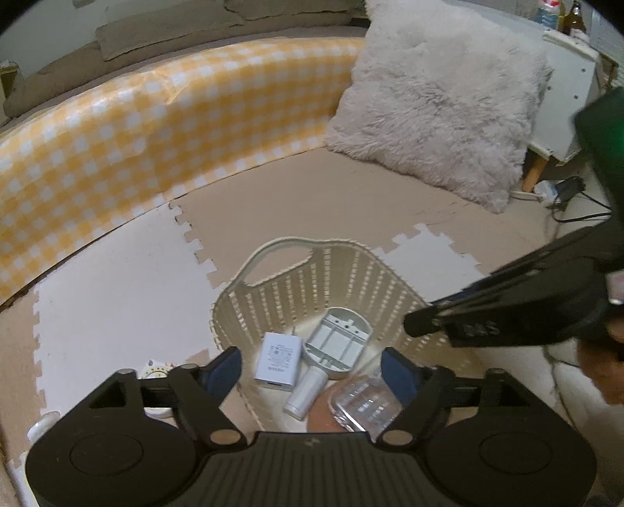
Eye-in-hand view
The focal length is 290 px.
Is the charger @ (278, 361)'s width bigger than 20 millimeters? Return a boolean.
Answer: True
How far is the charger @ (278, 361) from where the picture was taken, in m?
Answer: About 0.243 meters
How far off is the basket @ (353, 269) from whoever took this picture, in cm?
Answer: About 24.8 centimeters
